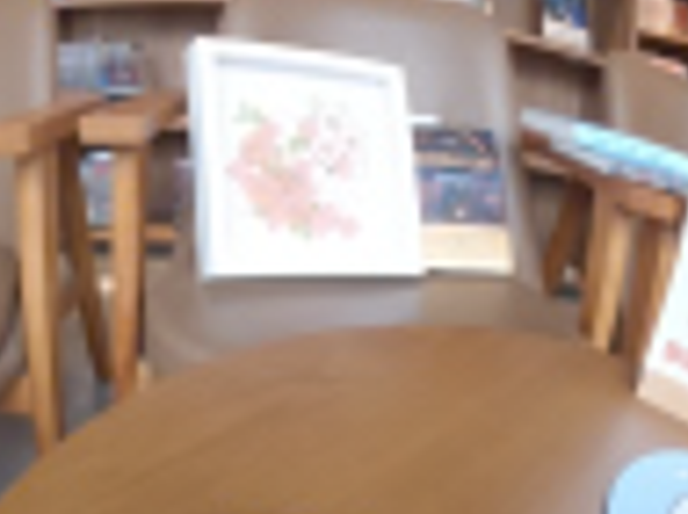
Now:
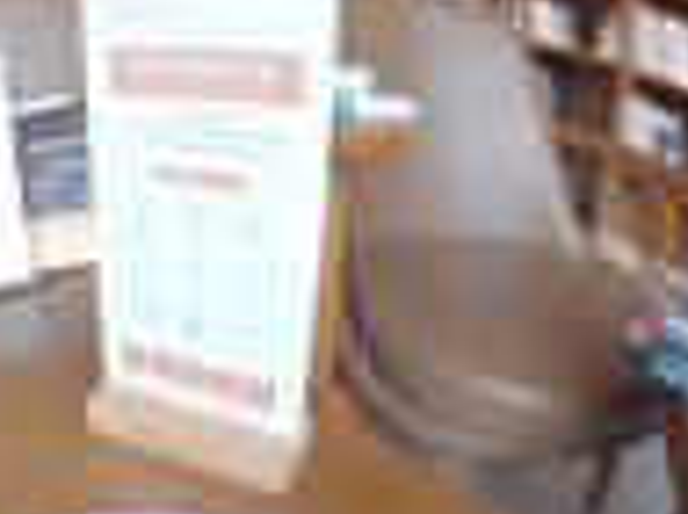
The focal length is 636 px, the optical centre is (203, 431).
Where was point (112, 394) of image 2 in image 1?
[651, 373]
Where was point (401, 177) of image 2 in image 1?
hidden
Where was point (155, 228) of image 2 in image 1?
out of view
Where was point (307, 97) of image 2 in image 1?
out of view
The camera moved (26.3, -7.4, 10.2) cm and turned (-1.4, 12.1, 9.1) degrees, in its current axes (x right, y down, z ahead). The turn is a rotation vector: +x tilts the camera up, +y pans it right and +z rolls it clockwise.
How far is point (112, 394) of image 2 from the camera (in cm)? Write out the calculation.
Match in image 1: (651, 373)
Lens distortion: too large to triangulate
Estimated depth ≈ 31.2 cm
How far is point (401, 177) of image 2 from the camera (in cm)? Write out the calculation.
Match in image 1: hidden, so can't triangulate
Estimated depth ≈ 84.1 cm
